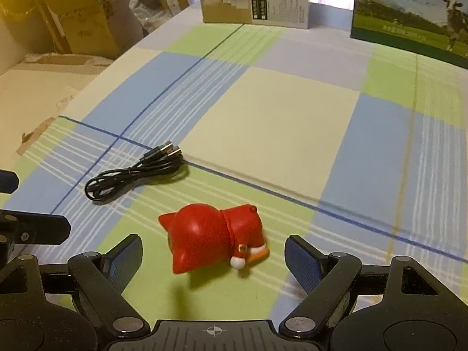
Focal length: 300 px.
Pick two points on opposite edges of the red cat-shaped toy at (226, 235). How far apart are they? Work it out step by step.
True span ~ 6.5 cm
Edges: (168, 239), (262, 233)
Span in pixels = sqrt((262 - 168)**2 + (239 - 233)**2) = 94 px
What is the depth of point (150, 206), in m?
0.254
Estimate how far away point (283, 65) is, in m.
0.364
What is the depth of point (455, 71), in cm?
32.7
